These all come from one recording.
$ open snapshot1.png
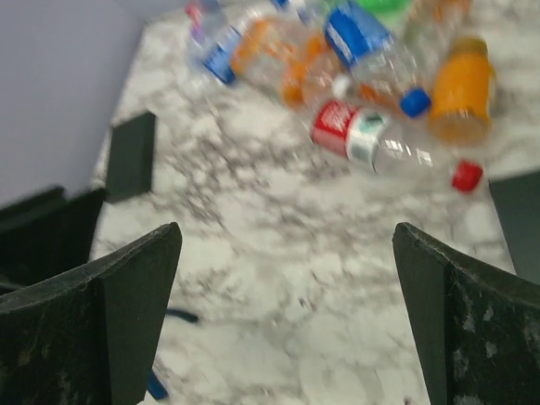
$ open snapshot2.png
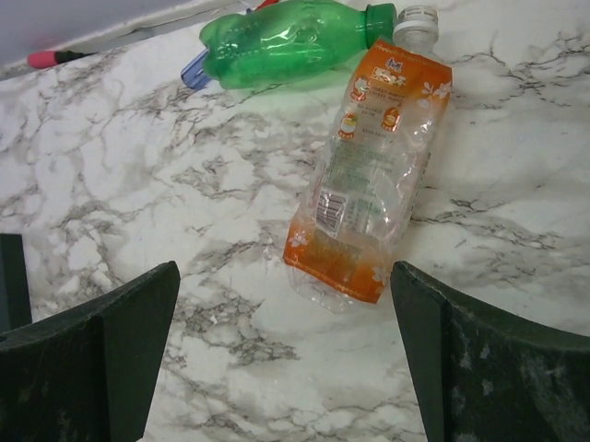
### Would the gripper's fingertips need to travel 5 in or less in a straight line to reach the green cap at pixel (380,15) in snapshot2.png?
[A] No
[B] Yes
[A]

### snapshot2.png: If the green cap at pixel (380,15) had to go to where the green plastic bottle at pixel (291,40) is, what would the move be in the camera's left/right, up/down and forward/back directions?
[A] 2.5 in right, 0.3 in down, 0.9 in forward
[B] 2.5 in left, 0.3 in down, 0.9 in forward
[B]

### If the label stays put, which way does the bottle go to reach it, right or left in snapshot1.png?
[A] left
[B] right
[A]

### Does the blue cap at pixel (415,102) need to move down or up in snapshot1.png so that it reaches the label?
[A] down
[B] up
[B]

